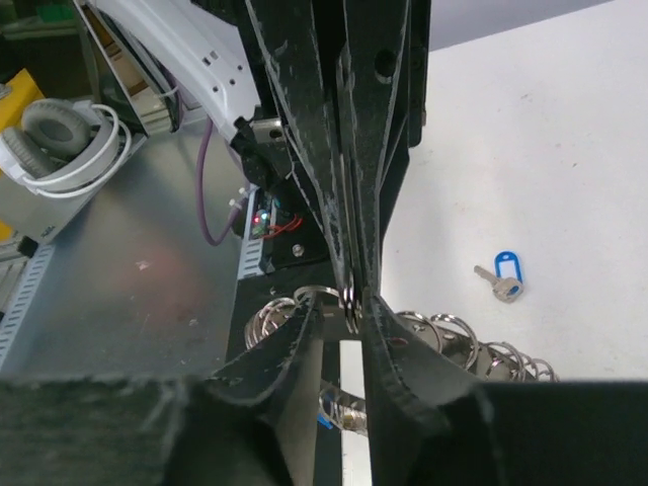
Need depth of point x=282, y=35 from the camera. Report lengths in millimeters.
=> approximately 135 mm
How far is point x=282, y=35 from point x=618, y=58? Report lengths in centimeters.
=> approximately 57.5 cm
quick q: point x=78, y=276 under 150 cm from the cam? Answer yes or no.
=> yes
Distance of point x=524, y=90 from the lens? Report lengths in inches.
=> approximately 21.6 in
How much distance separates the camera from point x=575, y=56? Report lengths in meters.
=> approximately 0.555 m
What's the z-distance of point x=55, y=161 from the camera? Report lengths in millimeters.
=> approximately 765 mm
